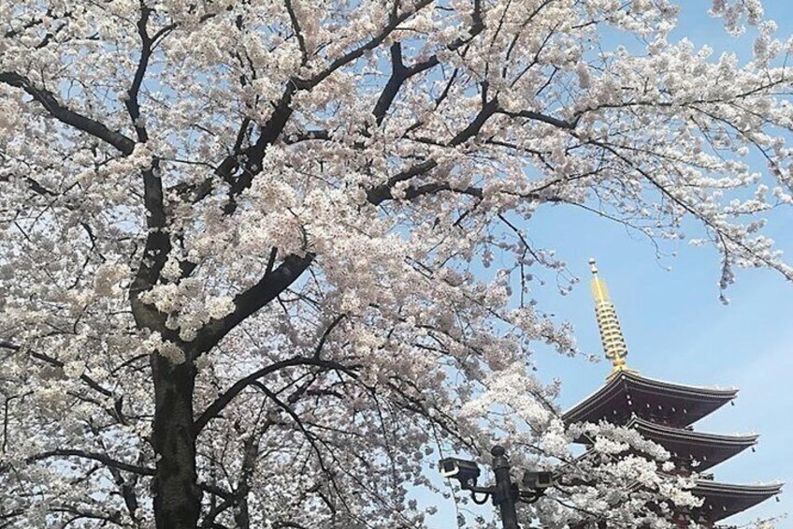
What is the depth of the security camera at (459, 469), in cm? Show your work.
Endpoints: (438, 467), (479, 475)
Real span ≈ 31.9 cm
Span in pixels = √((479 − 438)² + (475 − 467)²) = 42 px
Focal length ≈ 800 px
Depth = focal length × real span / span in pixels = 800 × 31.9 / 42 = 607.6 cm
